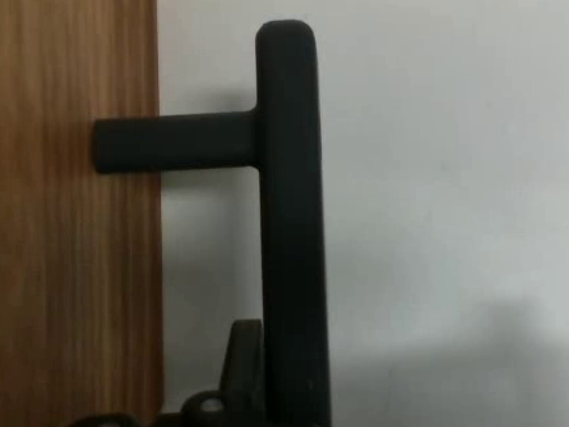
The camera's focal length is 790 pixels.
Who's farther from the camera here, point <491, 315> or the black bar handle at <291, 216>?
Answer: Point <491, 315>.
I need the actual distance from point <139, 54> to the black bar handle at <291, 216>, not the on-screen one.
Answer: 3.7 in or so.
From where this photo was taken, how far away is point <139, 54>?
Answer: 9.5 in, roughly.
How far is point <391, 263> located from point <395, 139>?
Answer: Just about 1.5 in.
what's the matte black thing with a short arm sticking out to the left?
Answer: a bar handle
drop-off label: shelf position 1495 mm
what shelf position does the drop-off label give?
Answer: the label gives a shelf position of 1495 mm.
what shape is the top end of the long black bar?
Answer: it's a blunt end with rounded corners.
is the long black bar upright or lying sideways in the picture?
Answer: upright
